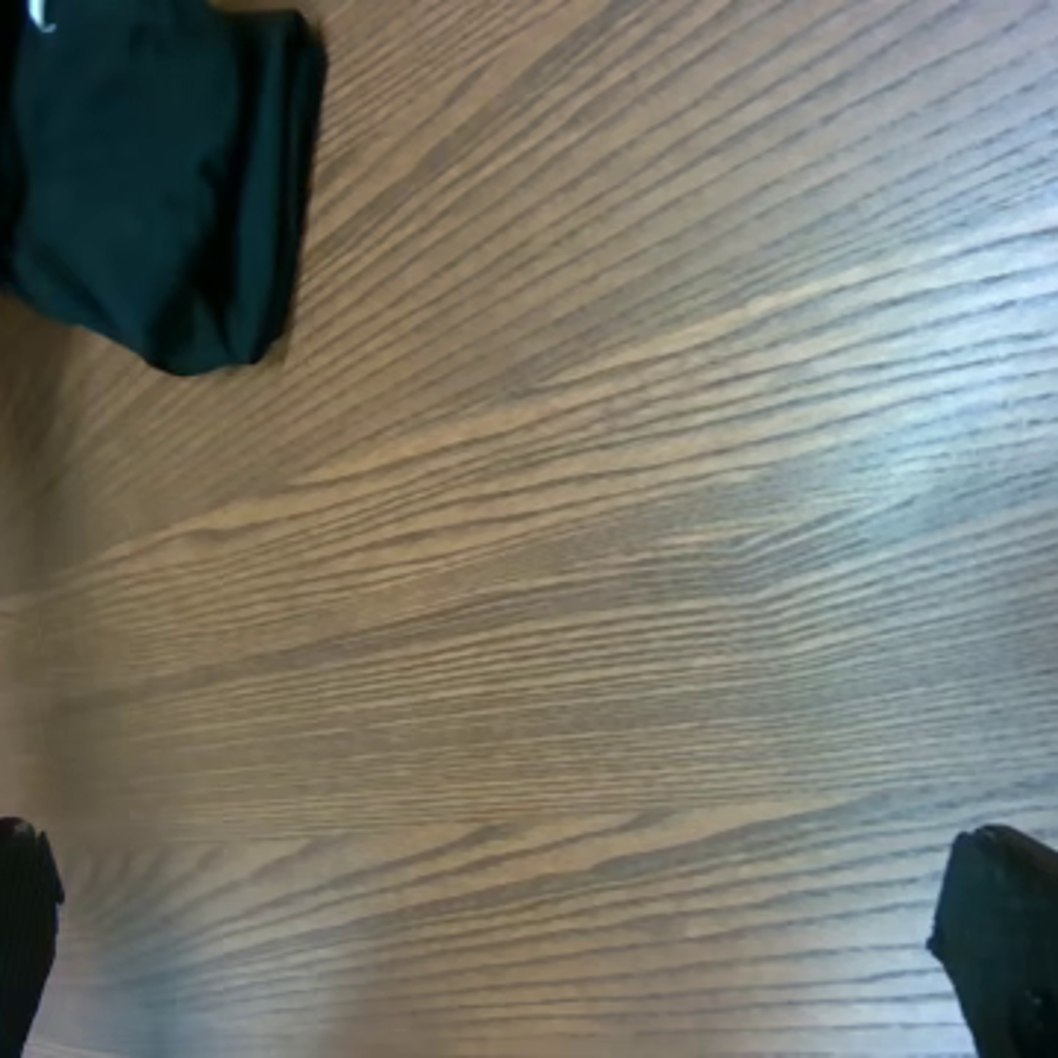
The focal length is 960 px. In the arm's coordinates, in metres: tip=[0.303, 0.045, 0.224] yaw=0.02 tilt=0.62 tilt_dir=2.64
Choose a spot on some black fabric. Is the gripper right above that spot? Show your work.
Black fabric: pixel (104, 142)
Spot straight below the gripper: (900, 549)
Error right in the picture ≈ -0.339 m
Error up in the picture ≈ 0.159 m
Picture right, in the arm's axes = (cos(yaw), sin(yaw)) = (cos(0.02), sin(0.02)) = (1.000, 0.020)
Picture up, in the arm's axes = (-sin(yaw), cos(yaw)) = (-0.020, 1.000)
Move = error right × picture right + error up × picture up = -0.339 × (1.000, 0.020) + 0.159 × (-0.020, 1.000) = (-0.342, 0.152) m
New position = tip + move = (0.303, 0.045) + (-0.342, 0.152) = (-0.039, 0.197) m
Distance to move = √((-0.342)² + 0.152²) = 0.374 m
Lined up (within 0.02 m)? 0.374 ≥ 0.02, so no
